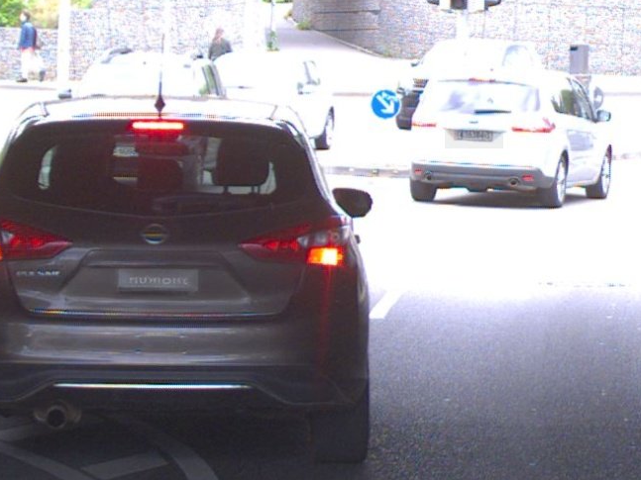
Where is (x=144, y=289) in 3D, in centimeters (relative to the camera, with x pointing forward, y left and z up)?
(1291, 67, -19)

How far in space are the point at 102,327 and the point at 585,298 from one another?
541 inches

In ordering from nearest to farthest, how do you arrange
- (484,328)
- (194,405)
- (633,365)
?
1. (194,405)
2. (633,365)
3. (484,328)

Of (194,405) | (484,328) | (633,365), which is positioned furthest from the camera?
(484,328)

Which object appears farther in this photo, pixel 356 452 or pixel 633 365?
pixel 633 365

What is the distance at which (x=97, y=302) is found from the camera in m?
13.0

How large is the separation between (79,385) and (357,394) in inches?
41.8

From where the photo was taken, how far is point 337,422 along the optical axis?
13.0 metres

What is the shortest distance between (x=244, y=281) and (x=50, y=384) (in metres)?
0.83

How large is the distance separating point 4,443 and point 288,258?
1.36 metres

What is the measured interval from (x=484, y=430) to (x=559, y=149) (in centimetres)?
2397

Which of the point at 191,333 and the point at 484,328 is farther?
the point at 484,328

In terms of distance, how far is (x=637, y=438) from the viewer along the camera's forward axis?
51.4 feet

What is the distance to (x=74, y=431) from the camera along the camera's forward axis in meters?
13.2

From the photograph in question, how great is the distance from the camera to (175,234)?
13.1 meters

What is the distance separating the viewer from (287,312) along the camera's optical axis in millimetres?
13079

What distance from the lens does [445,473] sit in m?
14.1

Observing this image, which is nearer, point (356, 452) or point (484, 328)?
point (356, 452)

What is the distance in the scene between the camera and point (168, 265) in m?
13.0

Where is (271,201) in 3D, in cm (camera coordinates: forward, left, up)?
(1328, 19, 15)

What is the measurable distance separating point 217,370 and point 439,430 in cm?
312

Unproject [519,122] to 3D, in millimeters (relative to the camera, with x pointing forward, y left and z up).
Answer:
(39673, -2326, 1370)

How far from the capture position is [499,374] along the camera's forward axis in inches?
752
